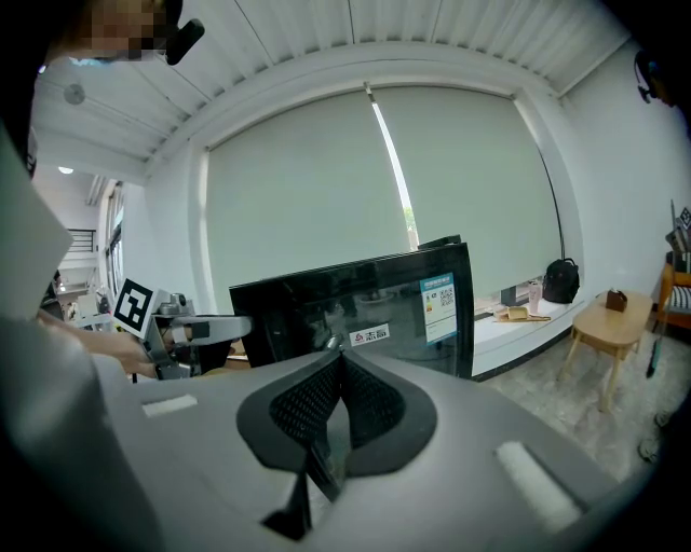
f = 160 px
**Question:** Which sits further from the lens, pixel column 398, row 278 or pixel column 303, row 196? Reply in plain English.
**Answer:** Pixel column 303, row 196, it's more distant.

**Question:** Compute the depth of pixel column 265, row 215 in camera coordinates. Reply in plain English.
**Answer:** 110.4 centimeters or so.

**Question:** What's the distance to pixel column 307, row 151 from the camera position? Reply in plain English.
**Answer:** 104.1 centimeters.

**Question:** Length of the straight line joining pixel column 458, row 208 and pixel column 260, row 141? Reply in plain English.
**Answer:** My estimate is 163.4 centimeters.

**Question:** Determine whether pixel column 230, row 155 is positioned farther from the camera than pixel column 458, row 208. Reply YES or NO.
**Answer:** YES

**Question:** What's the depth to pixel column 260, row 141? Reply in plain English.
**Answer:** Looks like 107.5 centimeters.

